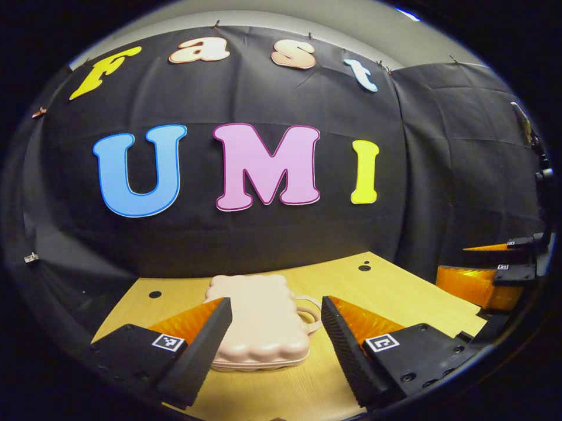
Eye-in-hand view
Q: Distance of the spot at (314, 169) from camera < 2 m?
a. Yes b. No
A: a. Yes
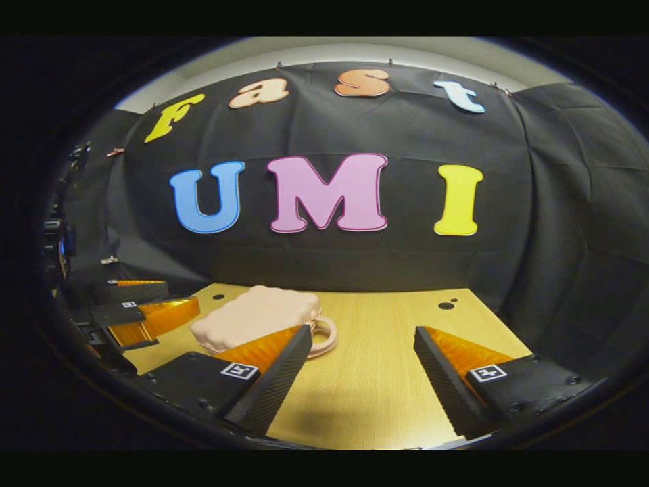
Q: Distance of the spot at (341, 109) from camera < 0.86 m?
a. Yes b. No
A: a. Yes
